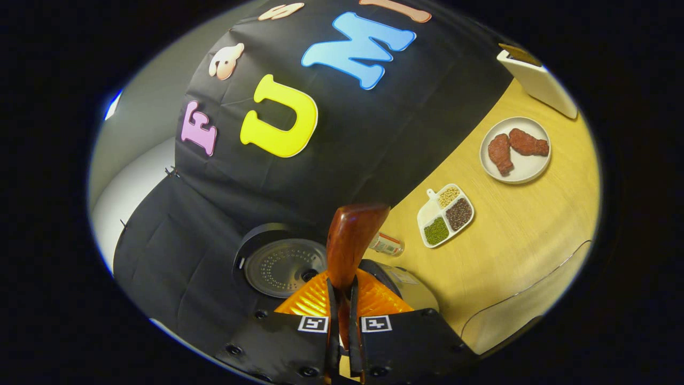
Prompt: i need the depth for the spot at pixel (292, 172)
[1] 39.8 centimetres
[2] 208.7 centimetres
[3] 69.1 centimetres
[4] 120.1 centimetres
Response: 3

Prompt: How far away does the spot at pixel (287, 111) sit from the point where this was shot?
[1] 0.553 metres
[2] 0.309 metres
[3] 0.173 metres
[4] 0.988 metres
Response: 1

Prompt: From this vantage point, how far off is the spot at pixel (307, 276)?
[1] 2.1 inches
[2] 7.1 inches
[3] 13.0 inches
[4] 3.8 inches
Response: 3

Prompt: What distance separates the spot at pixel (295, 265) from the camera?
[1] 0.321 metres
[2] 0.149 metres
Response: 1

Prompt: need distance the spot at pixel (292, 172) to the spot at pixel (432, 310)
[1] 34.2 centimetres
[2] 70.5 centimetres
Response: 2

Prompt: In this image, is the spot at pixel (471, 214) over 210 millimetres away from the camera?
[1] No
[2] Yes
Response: 2

